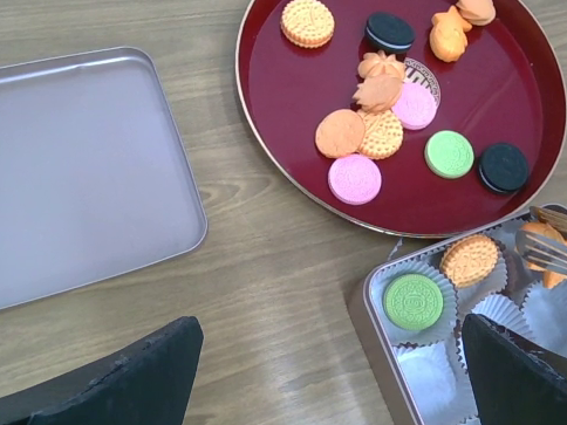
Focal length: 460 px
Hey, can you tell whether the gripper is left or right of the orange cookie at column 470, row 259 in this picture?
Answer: Left.
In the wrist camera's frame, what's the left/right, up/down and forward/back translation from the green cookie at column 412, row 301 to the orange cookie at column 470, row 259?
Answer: 45 mm to the right; 32 mm up; 1 mm forward.
